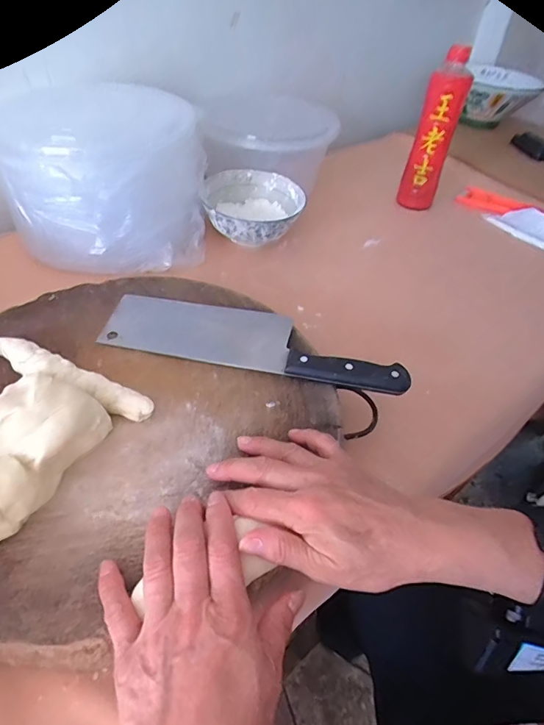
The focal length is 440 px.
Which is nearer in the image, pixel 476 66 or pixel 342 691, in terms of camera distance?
pixel 342 691

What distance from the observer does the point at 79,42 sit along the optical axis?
670 millimetres

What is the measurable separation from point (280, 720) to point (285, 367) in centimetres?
74.7

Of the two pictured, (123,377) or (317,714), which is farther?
(317,714)

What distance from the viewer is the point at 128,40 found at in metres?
0.698

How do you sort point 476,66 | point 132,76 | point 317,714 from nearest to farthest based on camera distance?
point 132,76, point 317,714, point 476,66

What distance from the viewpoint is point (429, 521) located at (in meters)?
0.277

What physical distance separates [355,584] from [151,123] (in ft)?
1.751

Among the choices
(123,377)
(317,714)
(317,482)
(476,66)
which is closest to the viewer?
(317,482)

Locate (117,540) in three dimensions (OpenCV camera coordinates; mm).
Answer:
(-103, 118, 296)

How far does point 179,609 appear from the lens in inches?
9.42

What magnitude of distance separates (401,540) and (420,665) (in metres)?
0.254

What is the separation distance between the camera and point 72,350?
0.414 metres

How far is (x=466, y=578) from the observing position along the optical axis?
26.5 cm

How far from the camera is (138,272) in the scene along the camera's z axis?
572mm

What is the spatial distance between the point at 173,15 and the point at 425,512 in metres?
0.817

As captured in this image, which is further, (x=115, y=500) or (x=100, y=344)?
(x=100, y=344)

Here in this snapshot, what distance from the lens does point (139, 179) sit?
50.9 centimetres

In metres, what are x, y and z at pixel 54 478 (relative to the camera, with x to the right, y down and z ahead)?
(-0.153, 0.081, 0.311)

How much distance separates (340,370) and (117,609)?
24.9 centimetres

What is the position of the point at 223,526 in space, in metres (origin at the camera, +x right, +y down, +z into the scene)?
(-0.030, 0.101, 0.275)

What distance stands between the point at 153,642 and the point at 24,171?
47.9 cm

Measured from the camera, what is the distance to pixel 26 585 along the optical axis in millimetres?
275
